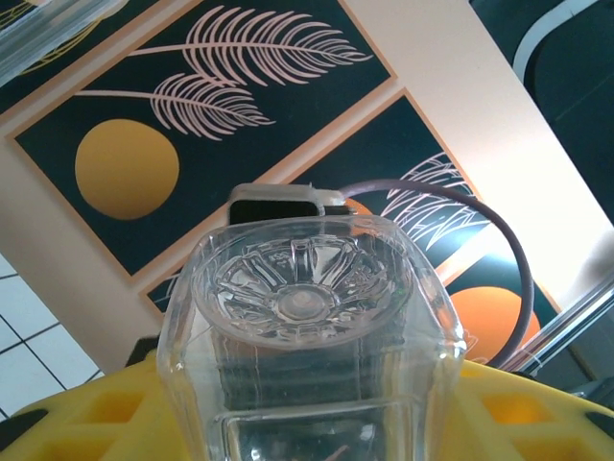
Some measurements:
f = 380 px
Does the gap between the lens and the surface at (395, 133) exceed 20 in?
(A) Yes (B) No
(A) Yes

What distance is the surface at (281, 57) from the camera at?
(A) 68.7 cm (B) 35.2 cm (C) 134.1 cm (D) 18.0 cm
(A) 68.7 cm

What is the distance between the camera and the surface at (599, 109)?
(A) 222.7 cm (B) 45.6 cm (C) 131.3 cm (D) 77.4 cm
(A) 222.7 cm

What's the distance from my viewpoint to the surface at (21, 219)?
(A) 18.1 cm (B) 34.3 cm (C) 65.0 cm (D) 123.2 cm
(C) 65.0 cm

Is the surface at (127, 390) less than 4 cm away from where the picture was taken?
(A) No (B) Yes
(A) No

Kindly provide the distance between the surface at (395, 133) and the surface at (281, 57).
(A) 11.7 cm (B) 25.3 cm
(B) 25.3 cm

